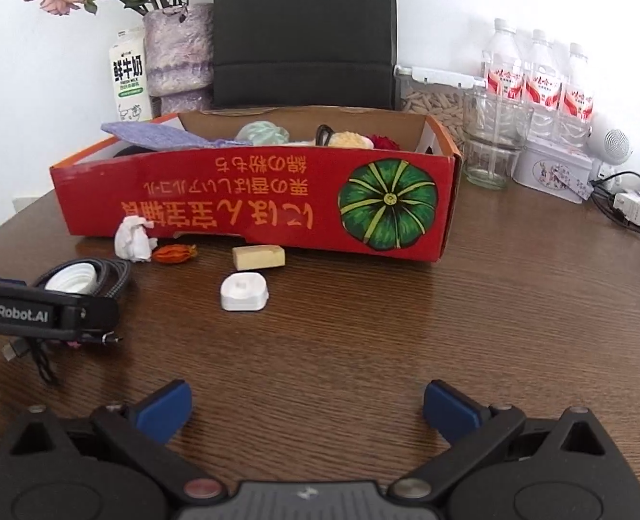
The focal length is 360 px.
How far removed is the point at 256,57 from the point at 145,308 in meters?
0.390

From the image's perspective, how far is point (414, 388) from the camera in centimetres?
15.7

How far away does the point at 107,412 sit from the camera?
7.4 cm

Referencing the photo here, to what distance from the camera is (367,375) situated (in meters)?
0.164

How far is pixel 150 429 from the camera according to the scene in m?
0.089

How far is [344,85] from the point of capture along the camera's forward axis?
0.427m

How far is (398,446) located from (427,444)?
0.013m

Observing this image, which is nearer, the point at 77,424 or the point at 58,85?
the point at 77,424

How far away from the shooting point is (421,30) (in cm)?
45.1

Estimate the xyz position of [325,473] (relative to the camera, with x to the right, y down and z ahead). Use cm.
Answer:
(0.3, 8.3, 12.2)

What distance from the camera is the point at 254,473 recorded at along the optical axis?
121 mm

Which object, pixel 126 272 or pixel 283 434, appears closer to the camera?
pixel 283 434

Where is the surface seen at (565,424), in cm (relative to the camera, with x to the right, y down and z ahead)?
(6.2, 3.9, 6.7)

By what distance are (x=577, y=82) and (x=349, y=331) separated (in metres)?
0.512

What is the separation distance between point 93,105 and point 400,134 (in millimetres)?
699

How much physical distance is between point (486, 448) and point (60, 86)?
1.016 meters

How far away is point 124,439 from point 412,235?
191 mm

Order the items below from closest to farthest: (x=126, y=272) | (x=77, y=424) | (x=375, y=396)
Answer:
(x=77, y=424) → (x=375, y=396) → (x=126, y=272)

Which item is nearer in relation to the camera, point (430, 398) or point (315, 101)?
point (430, 398)

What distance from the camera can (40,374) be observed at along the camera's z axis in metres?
0.151

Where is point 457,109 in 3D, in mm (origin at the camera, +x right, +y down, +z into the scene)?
(175, -196, 406)

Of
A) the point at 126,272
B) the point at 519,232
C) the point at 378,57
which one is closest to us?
the point at 126,272

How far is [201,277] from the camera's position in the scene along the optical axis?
23.1 cm
